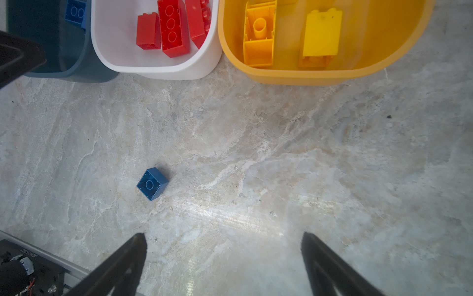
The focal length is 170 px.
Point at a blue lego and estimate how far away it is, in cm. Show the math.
Pixel: (153, 182)
Edges: (142, 192), (161, 174)
Size in the image = sqrt((161 - 142)**2 + (192 - 174)**2) = 26 px
True size ~ 3.8 cm
Depth = focal length * true size / size in the image = 170 * 3.8 / 26 = 24.8 cm
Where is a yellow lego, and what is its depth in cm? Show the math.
Pixel: (260, 13)
Edges: (244, 32), (274, 34)
Size in the image = sqrt((274 - 244)**2 + (34 - 32)**2) = 30 px
True size ~ 3.1 cm
Depth = focal length * true size / size in the image = 170 * 3.1 / 30 = 17.6 cm
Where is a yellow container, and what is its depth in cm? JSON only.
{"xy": [383, 26], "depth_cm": 16.0}
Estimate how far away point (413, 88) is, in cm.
17.5
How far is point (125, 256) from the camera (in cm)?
7.6
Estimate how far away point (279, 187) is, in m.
0.215
